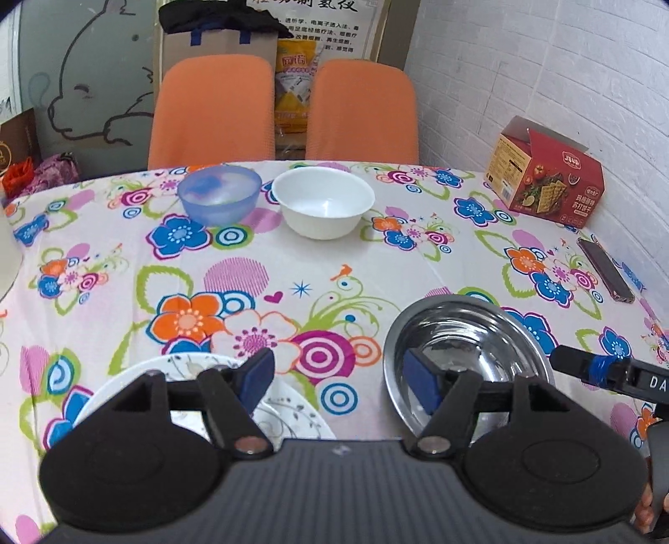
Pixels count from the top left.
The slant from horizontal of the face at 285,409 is 53°.
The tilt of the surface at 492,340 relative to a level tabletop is 54°.
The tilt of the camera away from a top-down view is 47°.
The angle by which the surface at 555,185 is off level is 89°.
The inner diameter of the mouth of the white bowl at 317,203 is 104 mm.
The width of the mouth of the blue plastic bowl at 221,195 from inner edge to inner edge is 92 mm.
